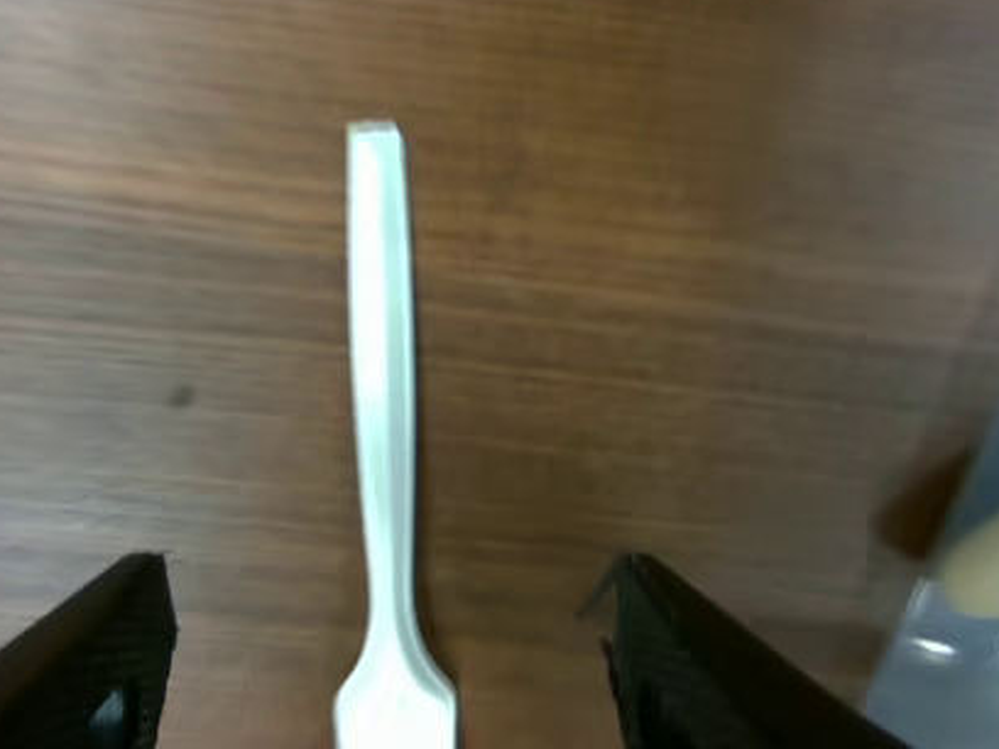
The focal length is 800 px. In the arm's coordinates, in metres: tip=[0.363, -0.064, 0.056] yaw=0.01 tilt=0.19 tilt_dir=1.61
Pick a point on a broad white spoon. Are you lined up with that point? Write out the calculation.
Broad white spoon: at (392, 711)
Going straight down, the gripper lands at: (395, 395)
Error right in the image ≈ 0.000 m
Error up in the image ≈ -0.075 m
Image right, in the arm's axes = (cos(yaw), sin(yaw)) = (cos(0.01), sin(0.01)) = (1.000, 0.010)
Image up, in the arm's axes = (-sin(yaw), cos(yaw)) = (-0.010, 1.000)
Move = error right × image right + error up × image up = 0.000 × (1.000, 0.010) + (-0.075) × (-0.010, 1.000) = (0.001, -0.075) m
Target = tip + move = (0.363, -0.064) + (0.001, -0.075) = (0.364, -0.139) m
Length of the move = √(0.001² + (-0.075)²) = 0.075 m
Lined up (within 0.02 m)? 0.075 ≥ 0.02, so no
